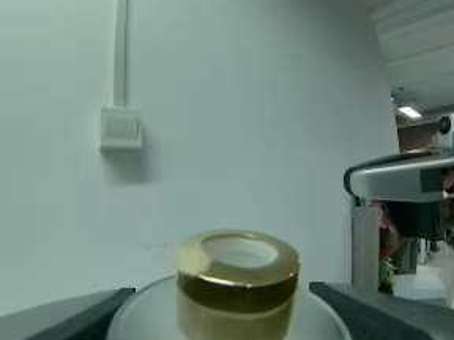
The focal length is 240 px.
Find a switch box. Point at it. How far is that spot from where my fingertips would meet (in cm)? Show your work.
Where the fingertips would meet: pixel (243, 287), depth ~ 11.0 cm
Switch box: pixel (120, 128), depth ~ 43.7 cm
Forward = object depth - fingertip depth = 43.7 - 11.0 = 32.7 cm
Right of the fingertips ~ -21.7 cm
Down from the fingertips ~ -15.2 cm
Total distance = sqrt(forward**2 + right**2 + down**2) = sqrt(32.7**2 + (-21.7)**2 + (-15.2)**2) = 42.1 cm
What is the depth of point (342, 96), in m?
1.058
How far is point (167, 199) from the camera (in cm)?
52.9
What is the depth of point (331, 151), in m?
0.953
